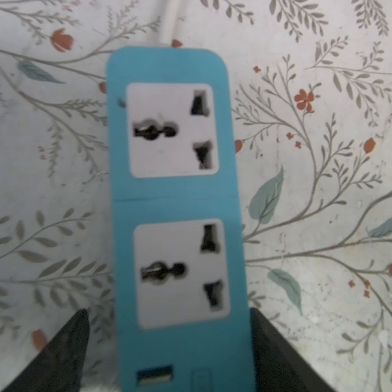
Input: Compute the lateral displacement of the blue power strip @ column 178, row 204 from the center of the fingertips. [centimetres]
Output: 0.5 centimeters to the right.
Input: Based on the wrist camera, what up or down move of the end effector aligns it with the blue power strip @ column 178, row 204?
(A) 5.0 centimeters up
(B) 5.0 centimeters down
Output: (A) 5.0 centimeters up
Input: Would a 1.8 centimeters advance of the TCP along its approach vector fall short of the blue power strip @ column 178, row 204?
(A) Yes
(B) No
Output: (B) No
